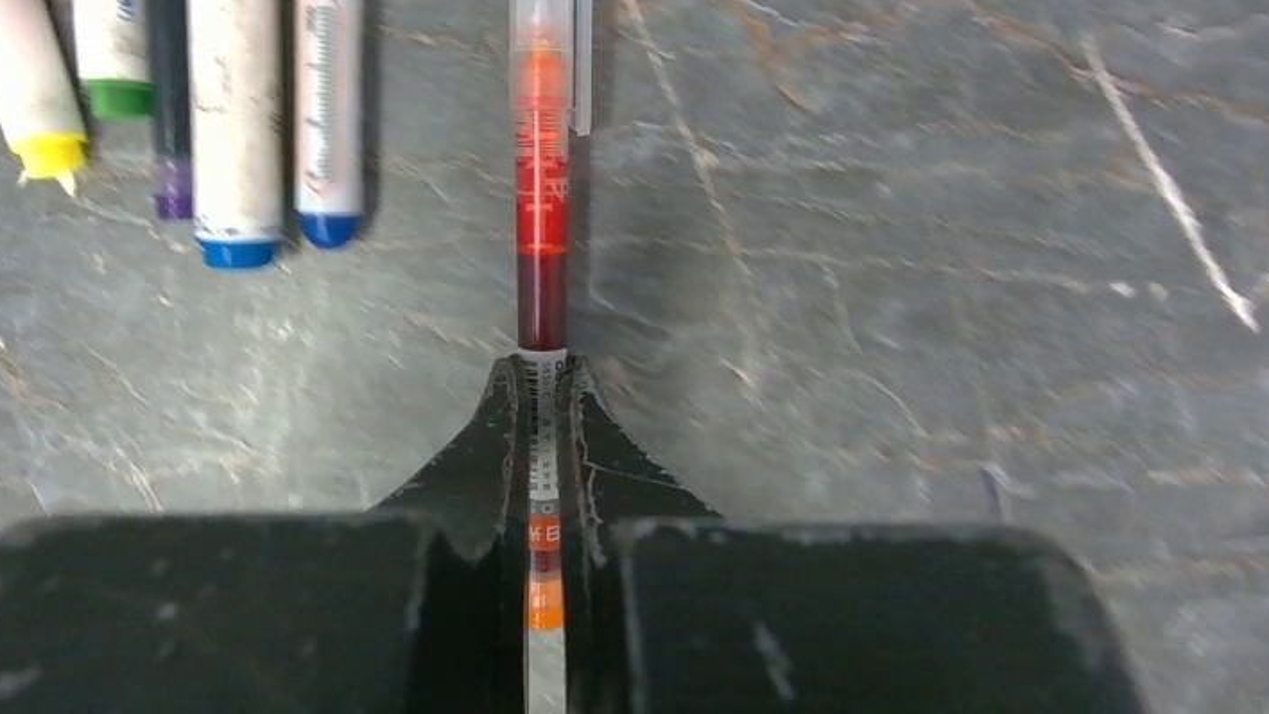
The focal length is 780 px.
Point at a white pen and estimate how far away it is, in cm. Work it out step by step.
Position in the image: (330, 183)
Edges: (296, 51), (361, 51)
Size in pixels = 361 − 296 = 65 px
Real size ≈ 1.1 cm
Distance from the camera = focal length × real size ÷ size in pixels = 780 × 1.1 ÷ 65 = 13.2 cm
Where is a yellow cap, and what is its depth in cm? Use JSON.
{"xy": [51, 153], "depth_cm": 14.6}
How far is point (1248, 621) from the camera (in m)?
0.17
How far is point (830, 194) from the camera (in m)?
0.15
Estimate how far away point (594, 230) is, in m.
0.15
